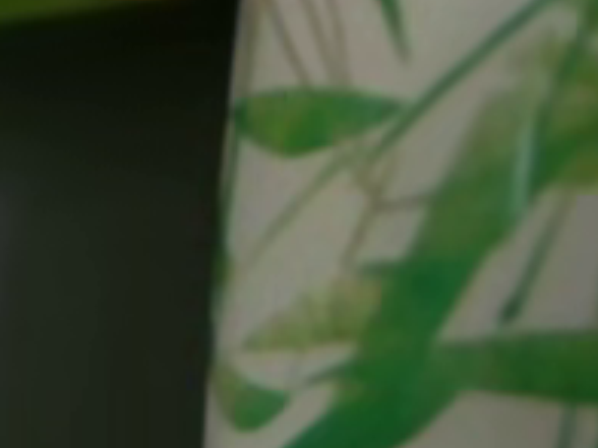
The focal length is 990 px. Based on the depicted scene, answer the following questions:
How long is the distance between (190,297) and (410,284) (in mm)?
33

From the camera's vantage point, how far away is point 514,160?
6.0 centimetres

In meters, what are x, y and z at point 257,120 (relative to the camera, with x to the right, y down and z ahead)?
(-0.003, -0.007, 0.069)

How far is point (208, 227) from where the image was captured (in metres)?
0.09

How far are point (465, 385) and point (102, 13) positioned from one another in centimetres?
4.6

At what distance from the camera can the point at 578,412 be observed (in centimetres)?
6.1

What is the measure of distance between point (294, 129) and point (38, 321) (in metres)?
0.04

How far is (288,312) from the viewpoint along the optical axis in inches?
2.64

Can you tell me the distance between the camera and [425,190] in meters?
0.06

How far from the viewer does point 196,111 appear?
0.293 feet

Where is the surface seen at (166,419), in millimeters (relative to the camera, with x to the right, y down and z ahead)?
(-12, 18, 93)

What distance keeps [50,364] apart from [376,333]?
39 millimetres

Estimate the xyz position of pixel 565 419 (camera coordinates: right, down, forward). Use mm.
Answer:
(17, 12, 61)

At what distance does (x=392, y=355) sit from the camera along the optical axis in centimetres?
6.3

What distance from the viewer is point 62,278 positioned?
90 mm

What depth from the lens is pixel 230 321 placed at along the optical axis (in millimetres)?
71

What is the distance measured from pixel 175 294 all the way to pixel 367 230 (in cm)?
3.2
